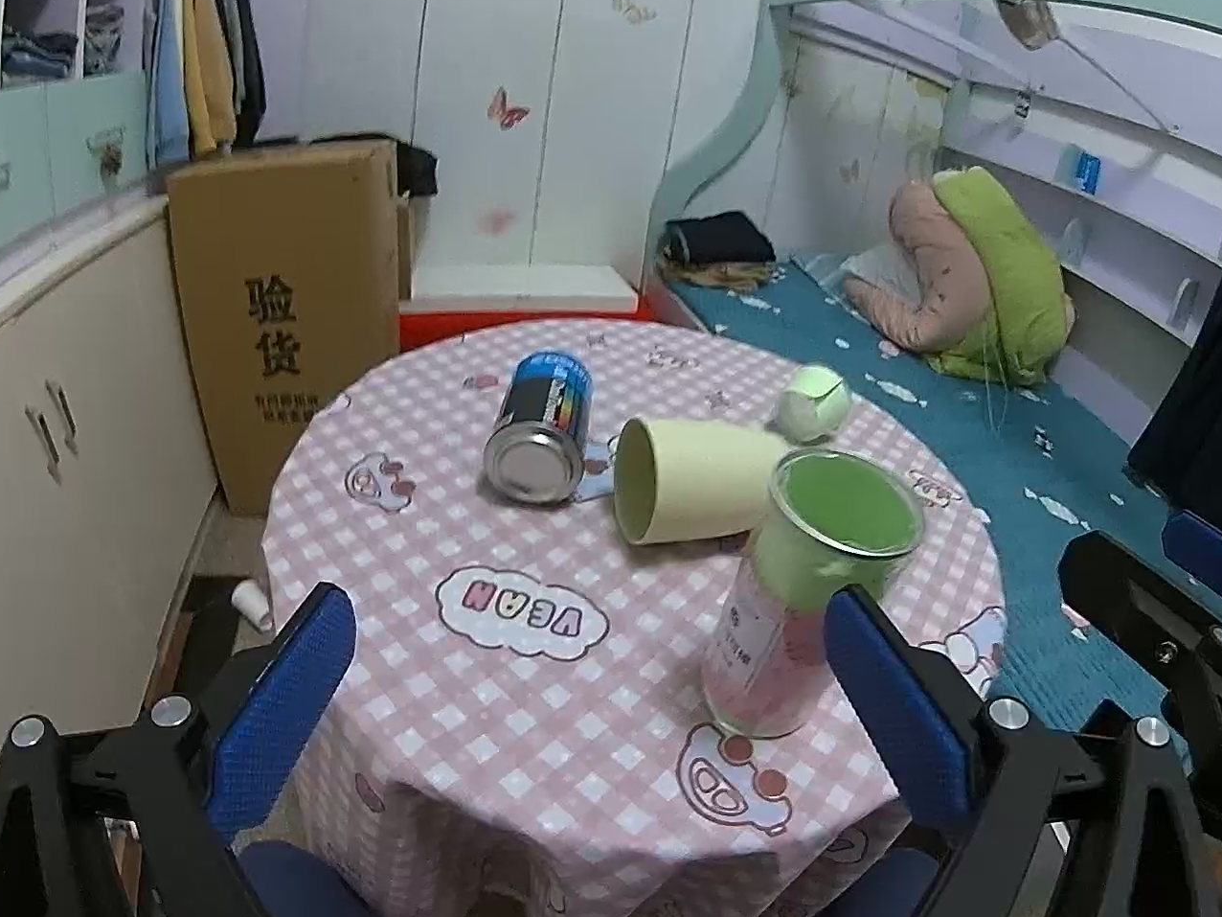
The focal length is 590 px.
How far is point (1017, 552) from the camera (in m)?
0.800
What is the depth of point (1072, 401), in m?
1.384
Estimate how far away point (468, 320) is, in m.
1.562
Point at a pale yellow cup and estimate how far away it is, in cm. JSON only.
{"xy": [683, 478], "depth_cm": 33.7}
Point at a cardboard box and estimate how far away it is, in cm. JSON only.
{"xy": [284, 240], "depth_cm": 98.0}
